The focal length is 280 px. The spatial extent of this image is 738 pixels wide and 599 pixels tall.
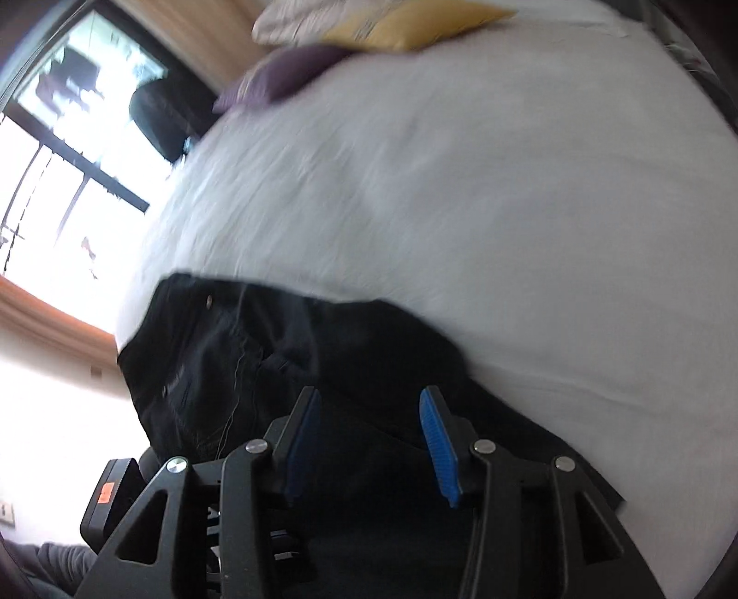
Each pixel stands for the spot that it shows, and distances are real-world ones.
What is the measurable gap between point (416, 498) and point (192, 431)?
0.210m

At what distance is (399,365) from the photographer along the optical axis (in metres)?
0.178

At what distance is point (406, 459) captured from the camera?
0.149 m

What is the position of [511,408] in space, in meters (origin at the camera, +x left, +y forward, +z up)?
(-0.089, 0.150, -0.056)

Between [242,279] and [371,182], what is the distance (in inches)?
6.89

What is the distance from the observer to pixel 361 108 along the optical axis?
1.232 ft

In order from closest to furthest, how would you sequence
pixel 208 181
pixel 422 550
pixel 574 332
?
pixel 422 550 < pixel 574 332 < pixel 208 181

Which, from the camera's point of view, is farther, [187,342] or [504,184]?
[187,342]

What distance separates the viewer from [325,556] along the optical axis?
134mm

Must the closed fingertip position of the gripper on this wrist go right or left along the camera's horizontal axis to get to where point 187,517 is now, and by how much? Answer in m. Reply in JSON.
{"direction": "left", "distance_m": 0.046}

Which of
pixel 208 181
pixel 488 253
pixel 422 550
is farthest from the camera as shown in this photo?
pixel 208 181

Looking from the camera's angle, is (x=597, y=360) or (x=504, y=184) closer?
(x=597, y=360)

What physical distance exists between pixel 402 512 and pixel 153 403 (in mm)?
310

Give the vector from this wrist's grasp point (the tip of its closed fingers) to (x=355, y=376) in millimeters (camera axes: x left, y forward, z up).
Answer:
(9, 52, -3)

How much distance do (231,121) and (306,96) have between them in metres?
0.498

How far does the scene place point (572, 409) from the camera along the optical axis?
0.134m

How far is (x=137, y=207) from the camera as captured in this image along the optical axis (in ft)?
5.036

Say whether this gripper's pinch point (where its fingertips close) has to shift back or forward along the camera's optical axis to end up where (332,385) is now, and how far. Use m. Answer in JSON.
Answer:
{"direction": "forward", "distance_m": 0.055}

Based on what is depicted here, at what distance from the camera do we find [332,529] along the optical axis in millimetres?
144

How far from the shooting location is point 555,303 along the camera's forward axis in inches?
6.39

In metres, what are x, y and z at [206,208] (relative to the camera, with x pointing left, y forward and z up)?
(0.323, 0.472, 0.219)

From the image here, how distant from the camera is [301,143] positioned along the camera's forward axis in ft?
1.322

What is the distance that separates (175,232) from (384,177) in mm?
519

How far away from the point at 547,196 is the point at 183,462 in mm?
288

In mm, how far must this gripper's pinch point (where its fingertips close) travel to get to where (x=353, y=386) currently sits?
53

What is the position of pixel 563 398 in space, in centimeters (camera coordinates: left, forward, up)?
(-12.3, 13.9, -5.1)
